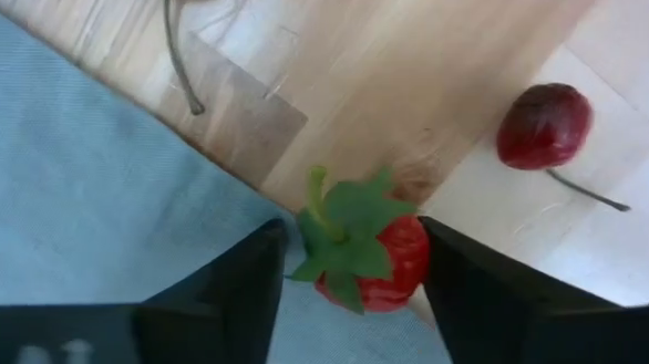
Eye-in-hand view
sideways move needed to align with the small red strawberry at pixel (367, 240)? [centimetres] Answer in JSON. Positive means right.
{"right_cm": 0.3}
